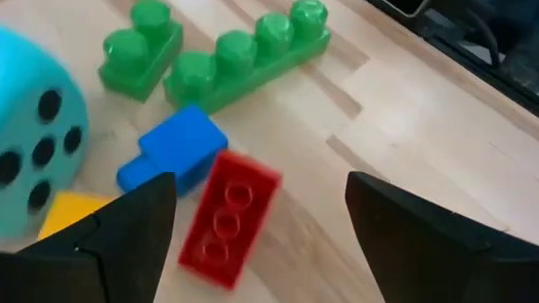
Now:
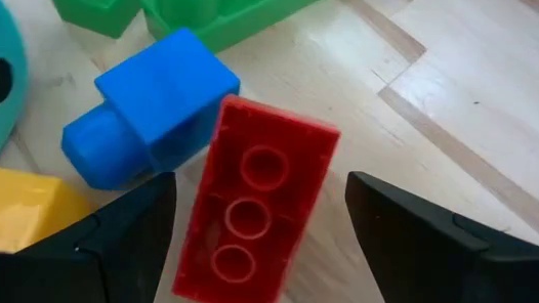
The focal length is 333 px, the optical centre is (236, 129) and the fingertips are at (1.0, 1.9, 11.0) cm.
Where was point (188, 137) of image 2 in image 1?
[196, 175]
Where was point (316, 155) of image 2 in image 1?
[267, 189]
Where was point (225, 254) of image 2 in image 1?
[211, 247]
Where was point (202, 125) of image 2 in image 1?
[205, 167]
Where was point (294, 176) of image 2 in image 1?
[254, 202]
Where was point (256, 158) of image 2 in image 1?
[234, 189]
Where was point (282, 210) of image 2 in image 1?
[247, 222]
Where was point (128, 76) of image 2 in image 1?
[159, 138]
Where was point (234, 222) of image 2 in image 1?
[218, 228]
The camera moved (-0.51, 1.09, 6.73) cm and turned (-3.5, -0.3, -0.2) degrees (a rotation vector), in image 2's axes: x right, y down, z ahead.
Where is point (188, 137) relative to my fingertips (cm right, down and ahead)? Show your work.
In image 1: (196, 175)
Lens distortion: small
Without the rotation = (196, 175) rotated by (3.5, 0.3, 0.2) degrees = (198, 154)
Parallax in y = 154 - 137 = 17 px
Pixels from centre = 154 - 129 = 25 px
Depth = (focal length × move down - pixels from centre × move ahead) / parallax = (333 × 1.09 - 25 × 6.73) / 17 = (362.97 - 168.25) / 17 = 194.72 / 17 = 11.5 cm
Right of the camera = (x - centre x) × depth / focal length = (188 - 236) × 11.5 / 333 = -1.7 cm
Down from the camera = (y - centre y) × depth / focal length = (137 - 129) × 11.5 / 333 = 0.3 cm
Offset = (right, down, depth) - fingertips = (-1.7, 0.3, 11.5) - (1.0, 1.9, 11.0) = (-2.7, -1.6, 0.5) cm
Between the fingers? maybe
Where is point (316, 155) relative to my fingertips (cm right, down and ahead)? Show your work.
In image 1: (267, 189)
Lens distortion: small
Without the rotation = (267, 189) rotated by (3.5, 0.3, 0.2) degrees = (268, 168)
Parallax in x = 268 - 316 = -48 px
Pixels from centre = 268 - 236 = 32 px
Depth = (focal length × move right - pixels from centre × move ahead) / parallax = (333 × (-0.51) - 32 × 6.73) / (-48) = (-169.83 - 215.36) / (-48) = -385.19 / (-48) = 8.0 cm
Right of the camera = (x - centre x) × depth / focal length = (316 - 236) × 8.0 / 333 = 1.9 cm
Down from the camera = (y - centre y) × depth / focal length = (155 - 129) × 8.0 / 333 = 0.6 cm
Offset = (right, down, depth) - fingertips = (1.9, 0.6, 8.0) - (1.0, 1.9, 11.0) = (0.9, -1.3, -3.0) cm
Between the fingers? no
